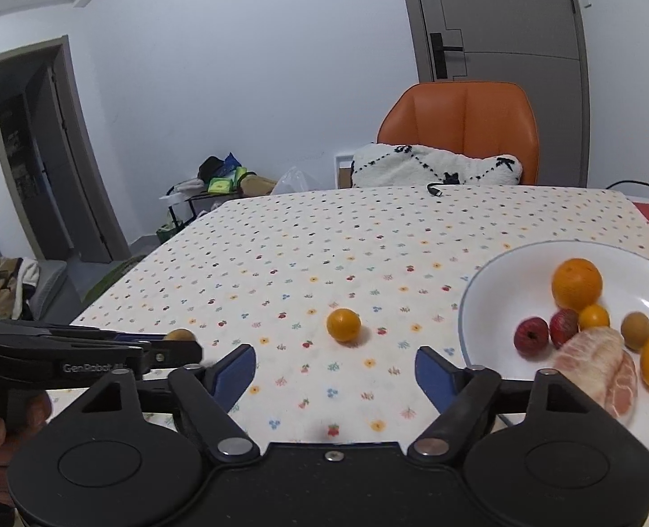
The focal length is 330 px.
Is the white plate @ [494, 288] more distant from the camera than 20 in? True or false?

False

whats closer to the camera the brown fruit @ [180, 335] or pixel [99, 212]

The brown fruit @ [180, 335]

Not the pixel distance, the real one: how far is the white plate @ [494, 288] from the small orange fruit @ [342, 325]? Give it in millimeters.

111 mm

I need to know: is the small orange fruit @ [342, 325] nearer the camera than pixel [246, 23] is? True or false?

True

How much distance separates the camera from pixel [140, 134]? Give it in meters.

2.073 m

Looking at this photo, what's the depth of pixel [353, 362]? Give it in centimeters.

22.3 cm

